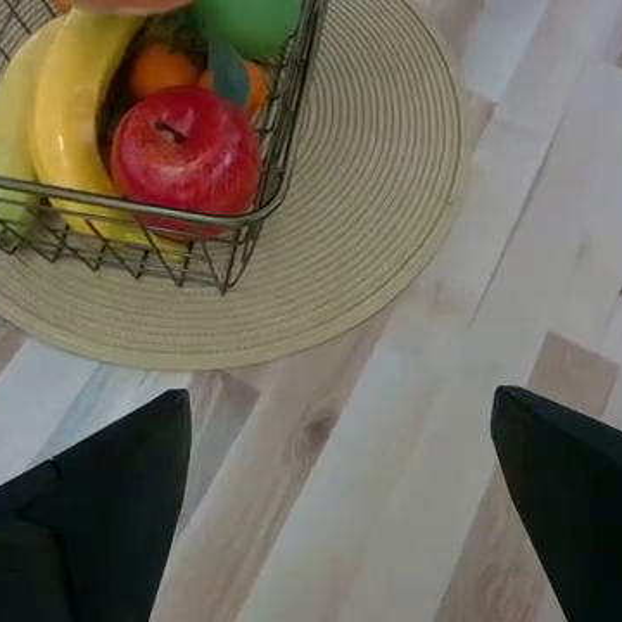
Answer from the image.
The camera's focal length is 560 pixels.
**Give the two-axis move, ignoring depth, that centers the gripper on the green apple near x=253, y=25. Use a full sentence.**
The lateral and vertical move bringing the gripper in line with the green apple near x=253, y=25 is 35 millimeters left and 108 millimeters up.

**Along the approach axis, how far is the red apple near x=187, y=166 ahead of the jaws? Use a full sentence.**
Depth-wise, along the approach, the red apple near x=187, y=166 lies in front of the fingers by 193 millimeters.

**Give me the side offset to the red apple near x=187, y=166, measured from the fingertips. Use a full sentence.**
The off-center distance of the red apple near x=187, y=166 from the gripper centerline is 62 millimeters left.

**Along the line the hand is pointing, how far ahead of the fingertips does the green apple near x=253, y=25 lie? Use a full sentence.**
The forward offset of the green apple near x=253, y=25 from the gripper's fingertips along the gripper's axis is 293 millimeters.

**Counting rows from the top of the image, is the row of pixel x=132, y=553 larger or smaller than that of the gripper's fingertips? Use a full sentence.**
The row number is larger for pixel x=132, y=553.

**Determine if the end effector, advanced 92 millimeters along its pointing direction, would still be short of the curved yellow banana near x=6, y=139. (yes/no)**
Yes

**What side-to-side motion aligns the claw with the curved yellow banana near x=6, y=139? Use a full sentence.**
The TCP must translate sideways to align with the curved yellow banana near x=6, y=139, by 170 millimeters left.

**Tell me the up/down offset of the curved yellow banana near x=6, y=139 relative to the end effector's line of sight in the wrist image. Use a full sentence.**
The vertical component of the curved yellow banana near x=6, y=139's offset from the gripper axis, in the wrist image, is 43 millimeters up.

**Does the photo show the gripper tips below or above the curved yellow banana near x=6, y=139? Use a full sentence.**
The gripper tips appear below the curved yellow banana near x=6, y=139 in the photo.

